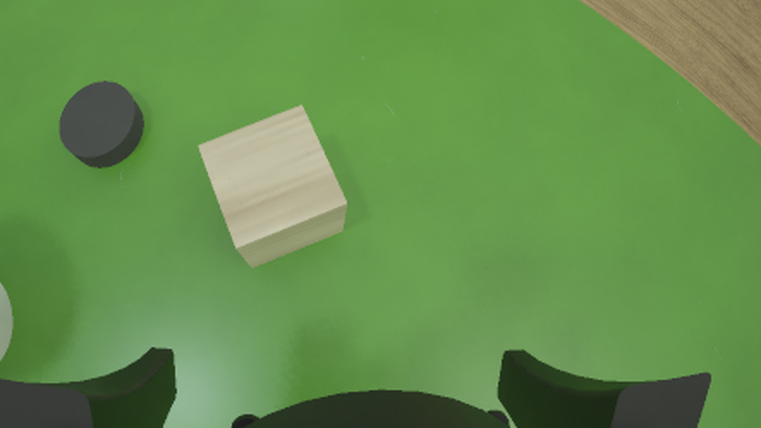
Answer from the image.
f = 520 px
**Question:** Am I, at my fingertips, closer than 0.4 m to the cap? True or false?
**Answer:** true

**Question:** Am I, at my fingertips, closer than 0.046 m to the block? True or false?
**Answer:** false

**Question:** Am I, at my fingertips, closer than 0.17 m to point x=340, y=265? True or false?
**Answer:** true

